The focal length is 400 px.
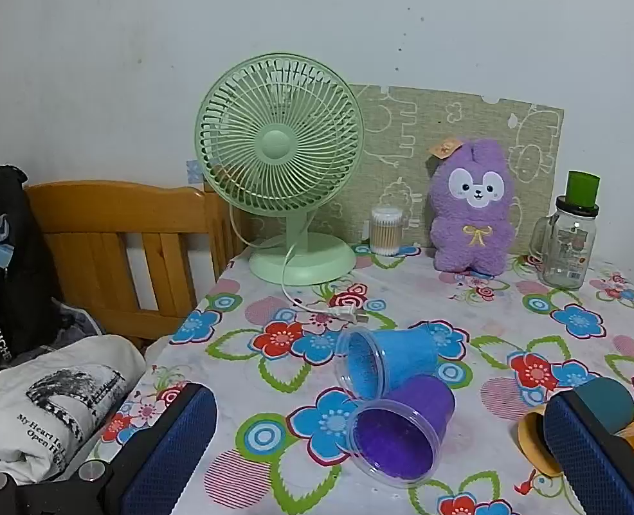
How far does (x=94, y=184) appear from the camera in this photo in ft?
2.40

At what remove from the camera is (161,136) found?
2.302ft

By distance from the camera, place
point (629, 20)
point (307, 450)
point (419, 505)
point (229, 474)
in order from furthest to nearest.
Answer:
point (629, 20)
point (307, 450)
point (229, 474)
point (419, 505)

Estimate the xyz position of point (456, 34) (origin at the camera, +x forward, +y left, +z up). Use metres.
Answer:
(0.556, -0.218, 0.377)

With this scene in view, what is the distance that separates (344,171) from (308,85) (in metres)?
0.12

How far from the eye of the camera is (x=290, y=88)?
1.496 ft

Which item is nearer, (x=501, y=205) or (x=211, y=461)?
(x=211, y=461)

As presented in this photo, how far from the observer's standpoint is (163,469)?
0.08m

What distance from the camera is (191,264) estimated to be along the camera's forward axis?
806 millimetres

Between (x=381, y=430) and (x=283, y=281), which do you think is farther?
(x=283, y=281)

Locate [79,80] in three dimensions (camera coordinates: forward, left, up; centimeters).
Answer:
(67.6, 52.3, 37.5)

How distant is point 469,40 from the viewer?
1.823 ft

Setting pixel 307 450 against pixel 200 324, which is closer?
pixel 307 450

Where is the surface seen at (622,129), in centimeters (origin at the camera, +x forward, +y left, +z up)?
(55.0, -55.7, 25.2)

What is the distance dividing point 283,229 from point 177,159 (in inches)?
9.86

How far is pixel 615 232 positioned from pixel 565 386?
18.51 inches

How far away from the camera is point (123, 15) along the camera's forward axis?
0.61 metres

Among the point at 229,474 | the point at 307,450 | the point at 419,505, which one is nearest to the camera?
the point at 419,505

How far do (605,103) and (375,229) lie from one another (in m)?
0.50

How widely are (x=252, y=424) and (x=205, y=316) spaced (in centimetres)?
20.8

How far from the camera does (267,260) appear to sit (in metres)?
0.63

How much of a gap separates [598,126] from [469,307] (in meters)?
0.43

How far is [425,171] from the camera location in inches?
26.12
